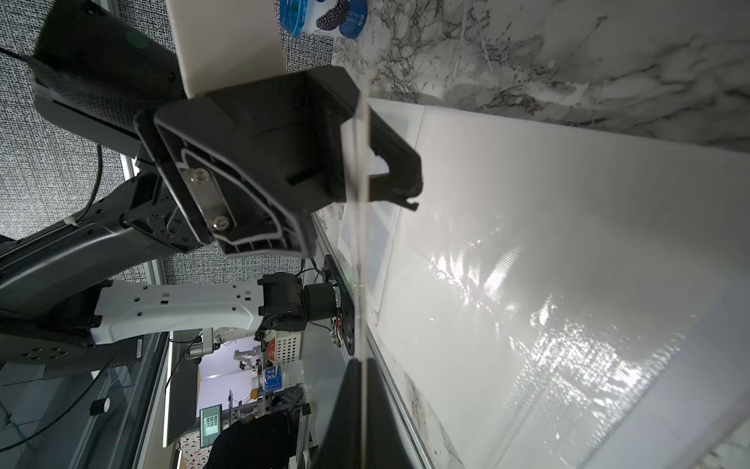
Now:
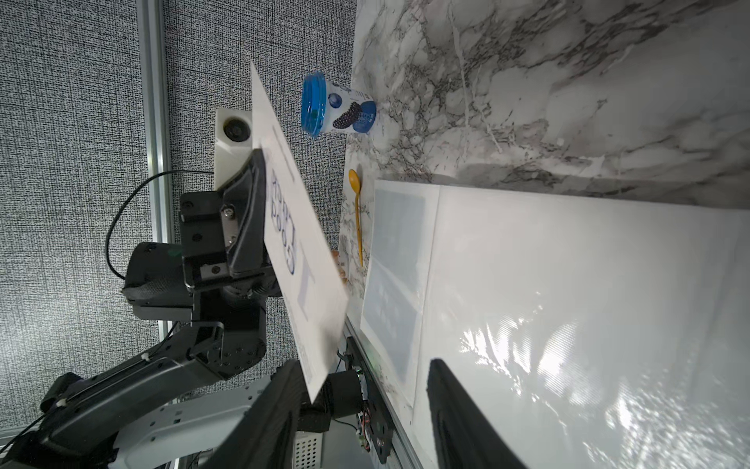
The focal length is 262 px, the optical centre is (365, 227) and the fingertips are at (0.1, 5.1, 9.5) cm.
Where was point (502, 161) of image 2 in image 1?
[490, 83]
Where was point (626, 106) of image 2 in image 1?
[623, 26]
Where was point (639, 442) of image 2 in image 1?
[550, 335]
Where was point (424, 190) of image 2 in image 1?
[409, 110]
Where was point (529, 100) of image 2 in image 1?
[530, 11]
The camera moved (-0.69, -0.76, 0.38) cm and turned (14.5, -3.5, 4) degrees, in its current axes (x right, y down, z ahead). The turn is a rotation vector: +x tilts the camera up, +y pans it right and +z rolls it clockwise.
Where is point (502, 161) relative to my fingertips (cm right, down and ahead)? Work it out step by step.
Same point in image 1: (490, 83)
Lens distortion: small, but non-square pixels can throw off triangulation
Depth by eye ≈ 20.7 cm
Right of the camera ≈ 10.8 cm
Down from the camera ≈ -4.9 cm
Offset = (right, down, depth) − fingertips = (10.8, -4.9, 20.7) − (0.1, 5.1, 9.5) = (10.7, -10.0, 11.2) cm
Between the fingers? no
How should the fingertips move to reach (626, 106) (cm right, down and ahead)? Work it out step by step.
Same point in image 1: (623, 26)
Lens distortion: small, but non-square pixels can throw off triangulation
Depth by eye ≈ 13.4 cm
Right of the camera ≈ 13.4 cm
Down from the camera ≈ -5.8 cm
Offset = (right, down, depth) − fingertips = (13.4, -5.8, 13.4) − (0.1, 5.1, 9.5) = (13.3, -10.9, 3.9) cm
Between the fingers? no
